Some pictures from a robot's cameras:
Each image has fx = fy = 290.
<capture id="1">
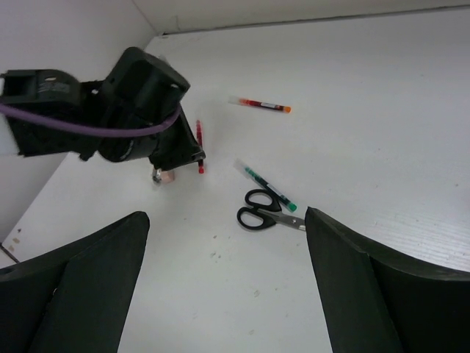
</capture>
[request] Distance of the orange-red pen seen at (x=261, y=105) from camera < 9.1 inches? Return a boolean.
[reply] False
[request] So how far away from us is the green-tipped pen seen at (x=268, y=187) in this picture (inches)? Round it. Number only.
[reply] 17
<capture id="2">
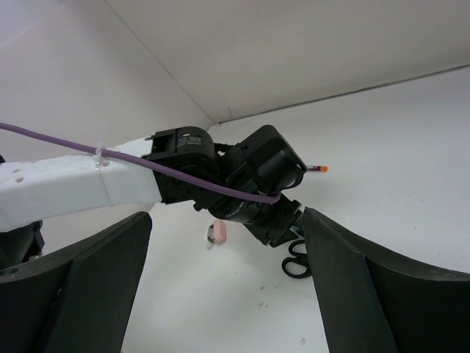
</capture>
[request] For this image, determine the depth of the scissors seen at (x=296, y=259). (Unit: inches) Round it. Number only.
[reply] 18
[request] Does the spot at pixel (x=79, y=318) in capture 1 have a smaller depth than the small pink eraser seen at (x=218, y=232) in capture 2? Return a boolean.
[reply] True
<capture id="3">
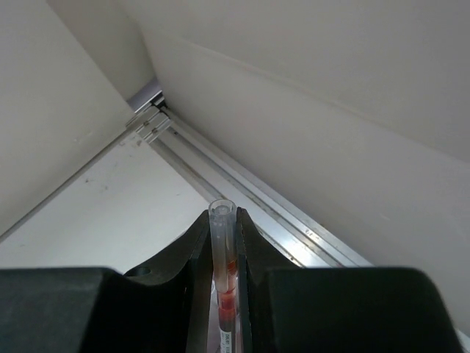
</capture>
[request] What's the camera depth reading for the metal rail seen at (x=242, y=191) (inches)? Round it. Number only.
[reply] 16
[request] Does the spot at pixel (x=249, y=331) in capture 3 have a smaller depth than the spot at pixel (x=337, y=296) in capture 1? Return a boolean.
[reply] True
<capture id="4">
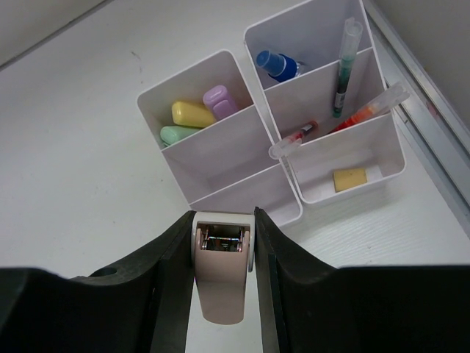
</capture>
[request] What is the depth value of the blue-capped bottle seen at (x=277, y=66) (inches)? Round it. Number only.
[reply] 10
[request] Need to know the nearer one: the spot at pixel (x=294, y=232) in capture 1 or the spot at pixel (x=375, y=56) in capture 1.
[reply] spot at pixel (x=294, y=232) in capture 1
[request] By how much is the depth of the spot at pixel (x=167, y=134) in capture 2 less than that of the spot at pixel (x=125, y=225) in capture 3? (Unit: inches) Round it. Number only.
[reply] 3
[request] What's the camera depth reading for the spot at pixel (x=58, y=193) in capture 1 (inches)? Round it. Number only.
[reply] 27
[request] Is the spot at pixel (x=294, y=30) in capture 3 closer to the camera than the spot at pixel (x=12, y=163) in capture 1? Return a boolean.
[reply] True
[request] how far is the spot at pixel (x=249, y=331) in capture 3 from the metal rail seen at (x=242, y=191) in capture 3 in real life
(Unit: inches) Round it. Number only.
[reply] 13
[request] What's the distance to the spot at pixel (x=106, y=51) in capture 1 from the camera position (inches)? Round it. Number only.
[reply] 32
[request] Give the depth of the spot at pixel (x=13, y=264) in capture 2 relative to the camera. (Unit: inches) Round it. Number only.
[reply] 12
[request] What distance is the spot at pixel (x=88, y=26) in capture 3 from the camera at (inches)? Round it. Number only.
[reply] 16
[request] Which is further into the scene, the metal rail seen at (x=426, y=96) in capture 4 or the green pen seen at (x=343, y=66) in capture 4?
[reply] metal rail
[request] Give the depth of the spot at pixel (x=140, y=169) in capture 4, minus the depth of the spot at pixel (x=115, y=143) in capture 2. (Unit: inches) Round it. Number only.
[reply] -19
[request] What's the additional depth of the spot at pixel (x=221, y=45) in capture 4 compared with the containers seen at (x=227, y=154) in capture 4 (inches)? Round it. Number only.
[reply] 3
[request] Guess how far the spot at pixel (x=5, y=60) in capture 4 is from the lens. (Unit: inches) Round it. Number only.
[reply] 20
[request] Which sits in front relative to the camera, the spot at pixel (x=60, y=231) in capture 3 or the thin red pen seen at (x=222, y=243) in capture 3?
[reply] thin red pen seen at (x=222, y=243) in capture 3
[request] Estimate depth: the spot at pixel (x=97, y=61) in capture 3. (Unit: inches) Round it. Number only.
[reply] 17
